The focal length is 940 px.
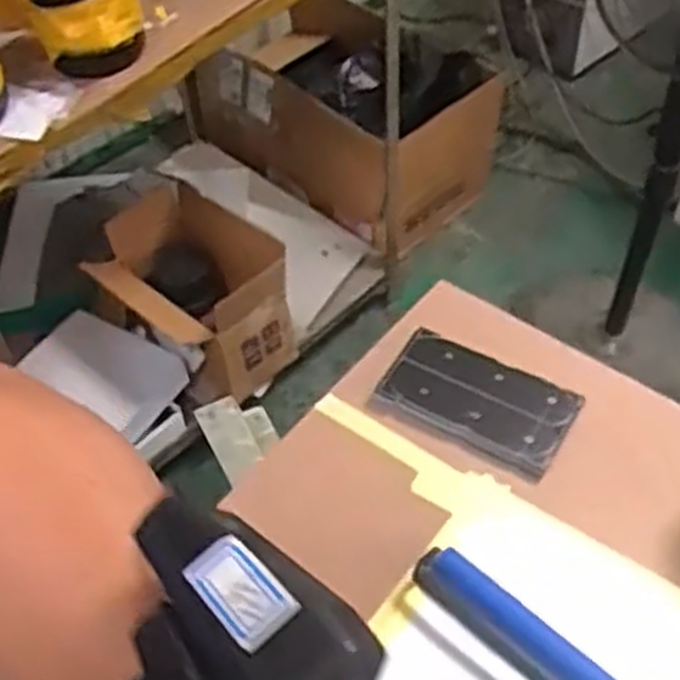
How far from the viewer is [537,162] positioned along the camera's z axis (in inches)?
91.04

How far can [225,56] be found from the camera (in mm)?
1949

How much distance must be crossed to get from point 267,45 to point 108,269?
0.865 meters

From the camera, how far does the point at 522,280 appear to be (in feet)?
6.866

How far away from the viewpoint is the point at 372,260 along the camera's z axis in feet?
6.235

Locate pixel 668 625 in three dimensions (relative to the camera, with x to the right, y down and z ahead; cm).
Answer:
(25.9, 22.6, 74.9)

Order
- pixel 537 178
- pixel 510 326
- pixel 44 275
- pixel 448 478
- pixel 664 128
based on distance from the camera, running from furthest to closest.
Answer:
1. pixel 537 178
2. pixel 44 275
3. pixel 664 128
4. pixel 510 326
5. pixel 448 478

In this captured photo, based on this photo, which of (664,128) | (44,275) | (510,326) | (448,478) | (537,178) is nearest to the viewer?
(448,478)

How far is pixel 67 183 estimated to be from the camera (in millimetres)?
2008

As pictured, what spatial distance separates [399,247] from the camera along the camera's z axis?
6.903 ft

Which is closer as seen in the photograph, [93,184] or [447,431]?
[447,431]

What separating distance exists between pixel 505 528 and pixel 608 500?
9.2 centimetres

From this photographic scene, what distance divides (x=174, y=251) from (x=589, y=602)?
1072 millimetres

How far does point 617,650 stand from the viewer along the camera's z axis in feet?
2.423

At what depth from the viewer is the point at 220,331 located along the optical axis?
1.530 m

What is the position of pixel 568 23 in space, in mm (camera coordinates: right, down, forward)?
(582, -806, 2447)

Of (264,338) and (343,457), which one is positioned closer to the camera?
(343,457)

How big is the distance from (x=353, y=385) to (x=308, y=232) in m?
1.092

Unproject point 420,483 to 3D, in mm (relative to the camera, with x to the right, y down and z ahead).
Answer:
(70, 125, 818)

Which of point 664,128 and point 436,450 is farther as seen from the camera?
point 664,128

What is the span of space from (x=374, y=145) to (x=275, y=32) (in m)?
0.429

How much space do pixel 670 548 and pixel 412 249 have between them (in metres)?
1.390

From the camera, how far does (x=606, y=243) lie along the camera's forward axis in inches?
83.08
